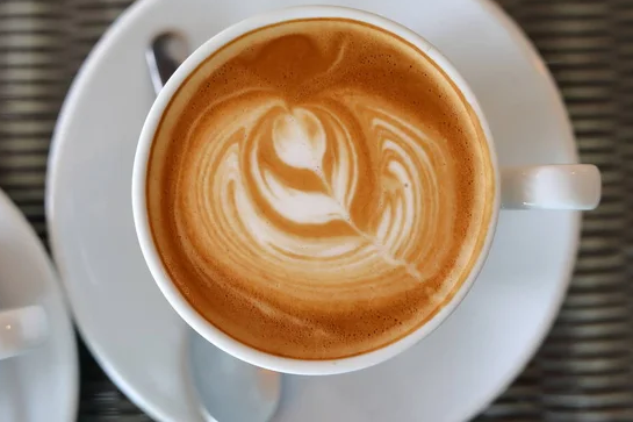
Of the spot at x=518, y=140 and the cup handle at x=551, y=187, the camera is closer to the cup handle at x=551, y=187.
The depth of the white coffee cup at x=505, y=198 is 12.1 inches.
Comparing how far the spot at x=300, y=201 and the spot at x=577, y=99 are from the camera, the nearer is the spot at x=300, y=201.
In camera coordinates, the spoon handle at x=165, y=57 has a depth of 13.2 inches.
In camera coordinates, the spot at x=270, y=156 has a depth of 12.5 inches.
Measured in 3D, the distance from the cup handle at x=551, y=187 to the spoon handle at x=165, y=57 is 4.7 inches.
